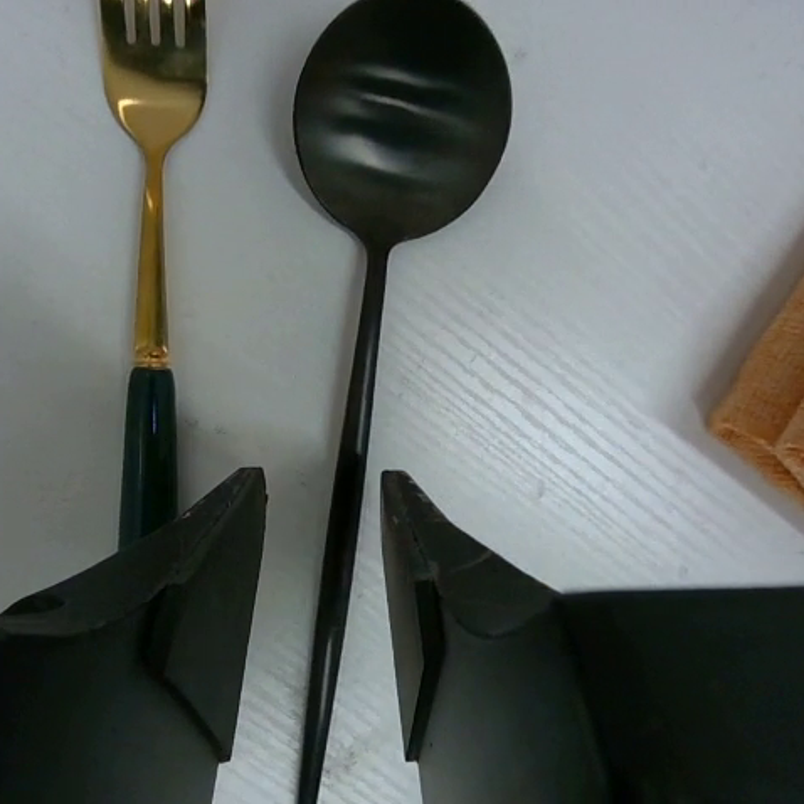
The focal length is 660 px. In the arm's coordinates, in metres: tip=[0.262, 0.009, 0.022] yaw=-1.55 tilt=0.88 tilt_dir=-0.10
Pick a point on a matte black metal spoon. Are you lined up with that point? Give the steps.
Matte black metal spoon: pixel (401, 100)
Going straight down, the gripper lands at: (325, 473)
Error right in the picture ≈ 0.015 m
Error up in the picture ≈ 0.084 m
Picture right, in the arm's axes = (cos(yaw), sin(yaw)) = (cos(-1.55), sin(-1.55)) = (0.021, -1.000)
Picture up, in the arm's axes = (-sin(yaw), cos(yaw)) = (1.000, 0.021)
Move = error right × picture right + error up × picture up = 0.015 × (0.021, -1.000) + 0.084 × (1.000, 0.021) = (0.084, -0.013) m
Target = tip + move = (0.262, 0.009) + (0.084, -0.013) = (0.346, -0.004) m
Length of the move = √(0.084² + (-0.013)²) = 0.085 m
Lined up (within 0.02 m)? 0.085 ≥ 0.02, so no
